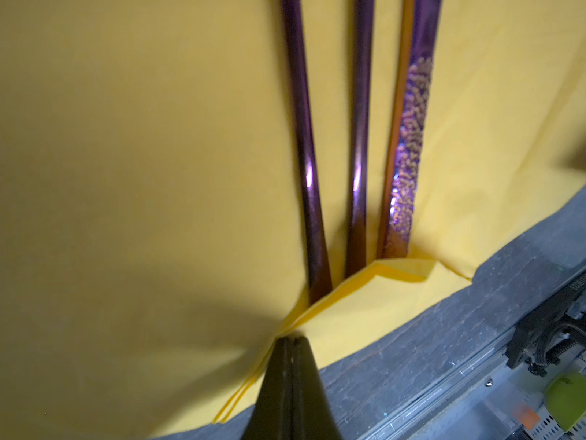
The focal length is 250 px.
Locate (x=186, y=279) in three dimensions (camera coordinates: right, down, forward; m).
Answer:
(-0.028, 0.015, 0.065)

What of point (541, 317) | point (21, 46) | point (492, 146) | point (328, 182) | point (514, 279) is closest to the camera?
point (21, 46)

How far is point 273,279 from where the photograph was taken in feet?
0.258

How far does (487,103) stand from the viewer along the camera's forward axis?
0.273 feet

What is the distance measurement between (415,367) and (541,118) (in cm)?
14.9

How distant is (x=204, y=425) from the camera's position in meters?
0.098

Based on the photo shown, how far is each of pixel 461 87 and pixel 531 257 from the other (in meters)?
0.168

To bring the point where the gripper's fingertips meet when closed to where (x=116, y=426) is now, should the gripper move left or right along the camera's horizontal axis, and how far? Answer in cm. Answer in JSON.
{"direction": "left", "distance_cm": 5.2}

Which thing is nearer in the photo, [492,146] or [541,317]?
[492,146]

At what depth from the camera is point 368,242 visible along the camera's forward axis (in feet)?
0.298

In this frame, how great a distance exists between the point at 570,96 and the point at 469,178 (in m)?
0.057

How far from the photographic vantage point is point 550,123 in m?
0.102

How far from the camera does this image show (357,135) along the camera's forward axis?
68mm

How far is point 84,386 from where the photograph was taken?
6.5cm

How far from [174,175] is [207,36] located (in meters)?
0.027

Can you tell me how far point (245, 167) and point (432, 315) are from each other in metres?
0.144

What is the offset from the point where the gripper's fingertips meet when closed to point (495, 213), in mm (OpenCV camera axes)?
(96, -51, 19)

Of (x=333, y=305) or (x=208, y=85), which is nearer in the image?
(x=208, y=85)

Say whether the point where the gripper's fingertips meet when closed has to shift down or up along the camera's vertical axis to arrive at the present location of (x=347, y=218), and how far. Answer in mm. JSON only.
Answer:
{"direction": "up", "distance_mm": 49}

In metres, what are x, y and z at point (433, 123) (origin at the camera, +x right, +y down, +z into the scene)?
(0.045, -0.029, 0.079)

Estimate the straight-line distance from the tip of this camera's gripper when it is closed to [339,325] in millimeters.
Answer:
22

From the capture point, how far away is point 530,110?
93 millimetres

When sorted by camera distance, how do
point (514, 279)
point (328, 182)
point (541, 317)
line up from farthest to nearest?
point (541, 317) → point (514, 279) → point (328, 182)

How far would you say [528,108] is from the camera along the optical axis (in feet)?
0.303

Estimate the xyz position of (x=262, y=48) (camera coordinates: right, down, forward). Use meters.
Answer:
(-0.006, -0.034, 0.051)

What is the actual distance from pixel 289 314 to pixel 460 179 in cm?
8.0

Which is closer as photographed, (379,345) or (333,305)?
(333,305)
